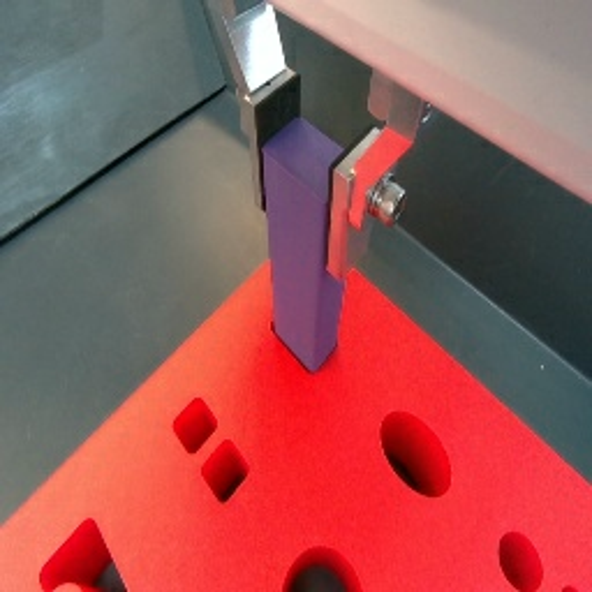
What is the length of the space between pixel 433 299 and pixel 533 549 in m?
0.144

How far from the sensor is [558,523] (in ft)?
0.529

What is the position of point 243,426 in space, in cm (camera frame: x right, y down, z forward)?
(-2.3, 5.0, 18.4)

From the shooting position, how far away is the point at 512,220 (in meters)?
0.245

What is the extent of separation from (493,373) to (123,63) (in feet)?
1.278

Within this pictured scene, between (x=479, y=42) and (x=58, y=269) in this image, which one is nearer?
(x=479, y=42)

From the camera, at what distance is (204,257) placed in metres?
0.300

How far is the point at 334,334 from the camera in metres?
0.191

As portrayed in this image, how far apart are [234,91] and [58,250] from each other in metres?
0.220

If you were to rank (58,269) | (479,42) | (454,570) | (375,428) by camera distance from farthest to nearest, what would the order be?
1. (58,269)
2. (375,428)
3. (454,570)
4. (479,42)

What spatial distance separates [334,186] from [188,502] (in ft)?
0.422

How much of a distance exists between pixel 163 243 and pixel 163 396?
14.2 centimetres

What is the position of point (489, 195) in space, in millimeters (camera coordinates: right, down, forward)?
(139, -53, 250)

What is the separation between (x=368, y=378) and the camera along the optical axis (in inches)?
7.68

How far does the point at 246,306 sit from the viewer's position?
217mm

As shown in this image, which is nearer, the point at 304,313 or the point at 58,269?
the point at 304,313

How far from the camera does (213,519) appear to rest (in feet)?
0.541

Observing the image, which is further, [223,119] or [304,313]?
[223,119]

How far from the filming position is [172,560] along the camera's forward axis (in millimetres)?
158

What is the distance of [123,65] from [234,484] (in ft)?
1.062

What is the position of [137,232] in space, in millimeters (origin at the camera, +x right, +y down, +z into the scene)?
(-132, -42, 314)

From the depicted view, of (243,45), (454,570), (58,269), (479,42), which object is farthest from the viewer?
(58,269)

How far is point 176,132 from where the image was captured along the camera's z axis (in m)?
0.374
